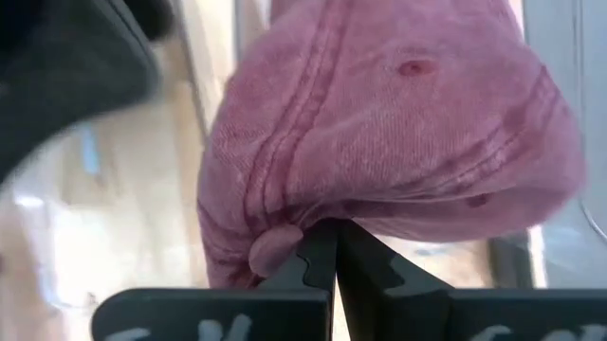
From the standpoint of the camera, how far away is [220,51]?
223 millimetres

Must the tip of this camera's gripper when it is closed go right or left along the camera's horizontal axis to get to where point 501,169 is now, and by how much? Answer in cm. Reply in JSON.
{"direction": "right", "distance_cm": 5.3}

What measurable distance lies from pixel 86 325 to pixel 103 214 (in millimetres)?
83

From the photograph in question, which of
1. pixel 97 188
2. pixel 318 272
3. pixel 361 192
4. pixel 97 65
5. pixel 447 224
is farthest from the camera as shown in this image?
pixel 97 188

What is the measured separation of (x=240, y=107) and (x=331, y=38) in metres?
0.045

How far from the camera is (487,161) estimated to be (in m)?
0.097

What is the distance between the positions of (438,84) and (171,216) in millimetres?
195

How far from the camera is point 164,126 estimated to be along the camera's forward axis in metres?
0.221

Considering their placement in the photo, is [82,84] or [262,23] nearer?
[82,84]

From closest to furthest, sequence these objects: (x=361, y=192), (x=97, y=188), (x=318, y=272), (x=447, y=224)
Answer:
(x=318, y=272) → (x=361, y=192) → (x=447, y=224) → (x=97, y=188)

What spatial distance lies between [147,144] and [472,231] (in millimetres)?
210

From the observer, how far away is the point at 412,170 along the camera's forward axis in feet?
0.301

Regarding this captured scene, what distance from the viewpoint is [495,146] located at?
9.9 cm

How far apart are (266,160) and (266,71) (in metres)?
0.037

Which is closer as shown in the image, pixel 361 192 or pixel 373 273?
pixel 373 273

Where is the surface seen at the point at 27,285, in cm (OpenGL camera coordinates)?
(-19.8, -8.1, -21.9)

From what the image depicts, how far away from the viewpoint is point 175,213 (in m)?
0.223

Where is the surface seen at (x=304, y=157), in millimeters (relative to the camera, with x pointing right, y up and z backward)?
(0, 4, -97)

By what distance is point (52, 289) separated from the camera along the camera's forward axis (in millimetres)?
220

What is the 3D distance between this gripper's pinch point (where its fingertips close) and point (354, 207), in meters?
0.010

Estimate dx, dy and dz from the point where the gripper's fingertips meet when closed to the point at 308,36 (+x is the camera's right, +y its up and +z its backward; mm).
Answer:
(-9, 71, -11)

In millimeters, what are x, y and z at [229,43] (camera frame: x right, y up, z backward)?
(-55, 94, -223)

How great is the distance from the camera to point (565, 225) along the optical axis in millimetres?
244

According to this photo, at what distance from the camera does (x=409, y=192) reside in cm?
9.6

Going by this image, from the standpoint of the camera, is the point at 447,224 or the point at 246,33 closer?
the point at 447,224

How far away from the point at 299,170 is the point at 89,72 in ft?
0.451

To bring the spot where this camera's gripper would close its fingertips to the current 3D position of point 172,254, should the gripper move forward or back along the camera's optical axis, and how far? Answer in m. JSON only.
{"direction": "forward", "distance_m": 0.115}
